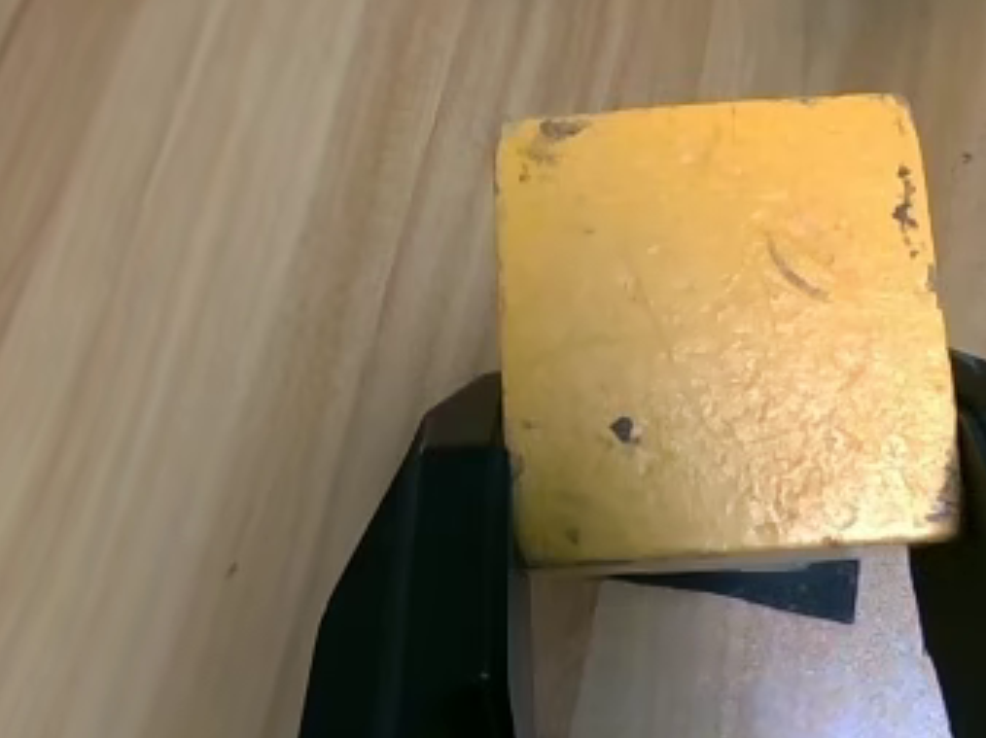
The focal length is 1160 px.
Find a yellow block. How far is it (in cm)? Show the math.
Position in the image: (724, 360)
Endpoints: (503, 347), (940, 319)
Apparent size = sqrt((940 - 503)**2 + (347 - 319)**2) = 438 px
Physical size ~ 4.3 cm
Depth = focal length * physical size / apparent size = 1160 * 4.3 / 438 = 11.4 cm
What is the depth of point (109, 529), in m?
0.236
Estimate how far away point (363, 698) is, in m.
0.083
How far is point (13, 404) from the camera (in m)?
0.246
